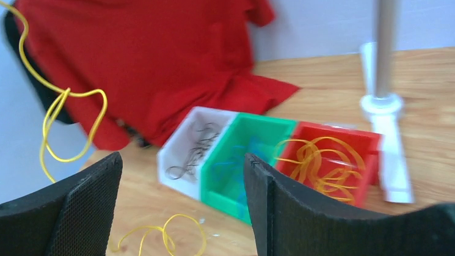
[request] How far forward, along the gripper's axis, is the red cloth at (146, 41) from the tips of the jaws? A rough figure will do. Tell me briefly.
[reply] 387 mm.
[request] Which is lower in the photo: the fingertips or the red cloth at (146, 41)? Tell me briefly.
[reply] In the photo, the fingertips appear lower than the red cloth at (146, 41).
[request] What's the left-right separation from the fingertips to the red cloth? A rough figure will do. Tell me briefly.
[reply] That's 89 mm left.
